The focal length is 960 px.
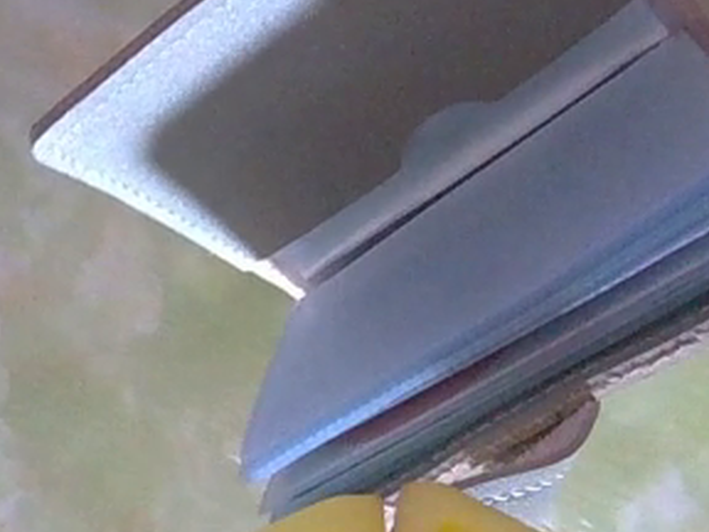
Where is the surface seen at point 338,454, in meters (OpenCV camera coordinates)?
(-0.002, 0.028, 0.148)

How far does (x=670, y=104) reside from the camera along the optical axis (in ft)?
0.473

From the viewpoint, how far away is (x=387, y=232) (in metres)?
0.188

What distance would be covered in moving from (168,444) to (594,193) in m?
0.139

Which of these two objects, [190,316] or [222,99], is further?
[190,316]

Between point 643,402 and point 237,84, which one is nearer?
point 237,84

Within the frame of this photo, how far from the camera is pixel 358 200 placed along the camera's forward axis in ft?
0.623

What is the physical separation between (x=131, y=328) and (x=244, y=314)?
3.3cm

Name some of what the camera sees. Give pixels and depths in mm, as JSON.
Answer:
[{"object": "card holder", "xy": [488, 188], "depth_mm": 169}]

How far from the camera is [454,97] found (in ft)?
0.573

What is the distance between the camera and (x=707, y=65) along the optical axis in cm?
14.8

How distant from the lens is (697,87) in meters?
0.143

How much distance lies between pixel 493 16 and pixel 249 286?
9.4 cm

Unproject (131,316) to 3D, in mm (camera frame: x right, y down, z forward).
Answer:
(-56, 12, 243)

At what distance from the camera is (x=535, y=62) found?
6.80 inches

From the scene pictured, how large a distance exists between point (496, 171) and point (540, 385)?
0.162 feet

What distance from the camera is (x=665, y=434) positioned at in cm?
19.0

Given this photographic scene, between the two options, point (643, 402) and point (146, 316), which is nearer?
point (643, 402)
